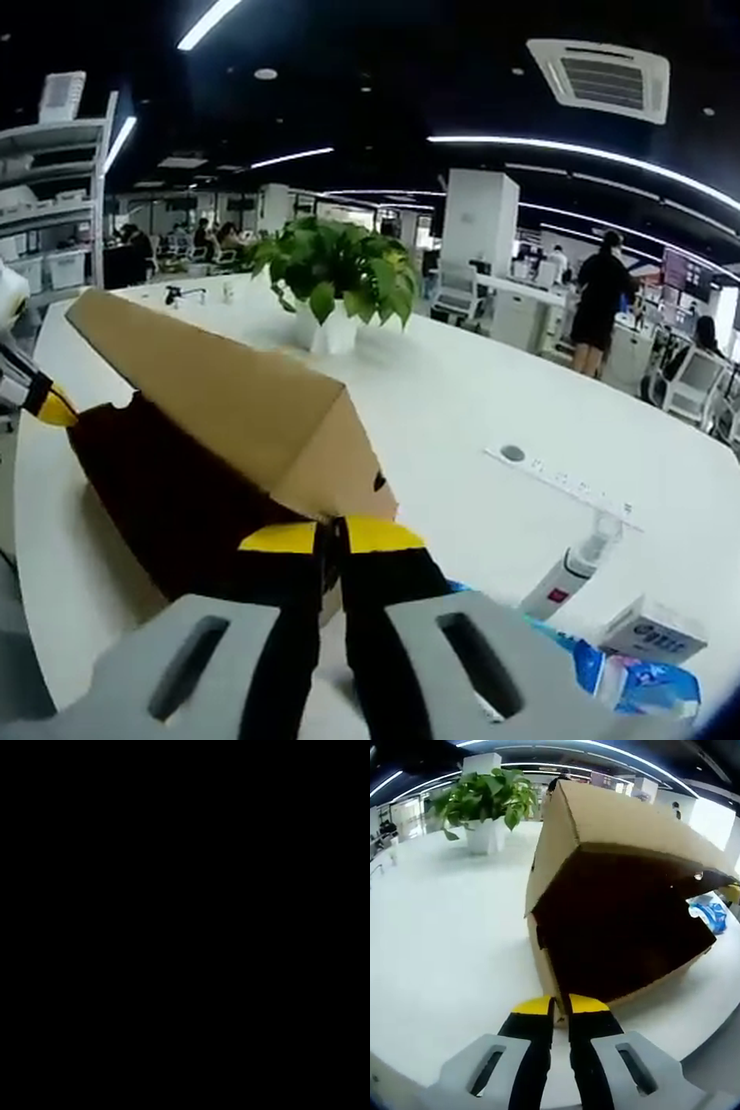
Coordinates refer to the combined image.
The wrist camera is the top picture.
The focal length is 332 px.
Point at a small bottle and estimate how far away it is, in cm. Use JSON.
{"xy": [583, 568], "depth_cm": 15.0}
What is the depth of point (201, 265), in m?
5.014
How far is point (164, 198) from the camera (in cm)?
524.4
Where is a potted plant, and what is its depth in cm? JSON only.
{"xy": [334, 275], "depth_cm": 61.3}
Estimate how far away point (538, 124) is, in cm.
226.8
